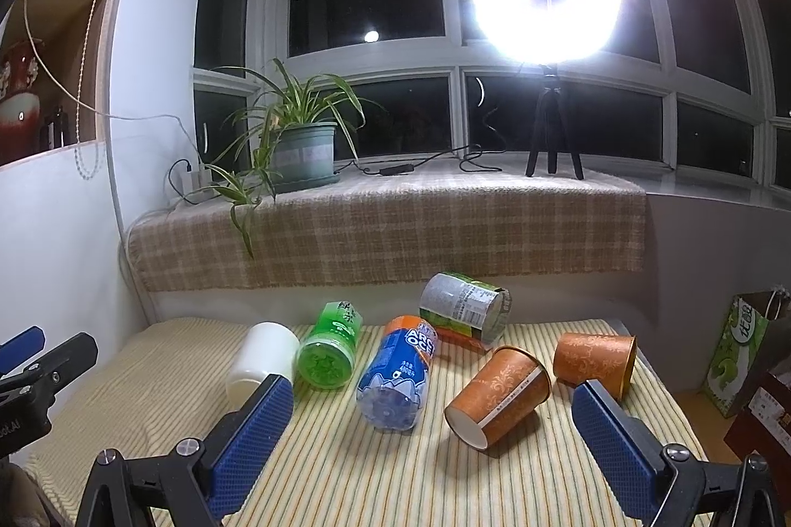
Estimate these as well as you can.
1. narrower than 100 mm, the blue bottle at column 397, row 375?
yep
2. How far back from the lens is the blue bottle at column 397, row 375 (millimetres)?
304 mm
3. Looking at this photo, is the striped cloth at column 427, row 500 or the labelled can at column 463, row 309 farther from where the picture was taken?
the labelled can
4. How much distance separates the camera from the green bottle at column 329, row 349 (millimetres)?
349 mm
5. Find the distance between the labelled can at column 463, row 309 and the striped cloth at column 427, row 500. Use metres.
0.230 m
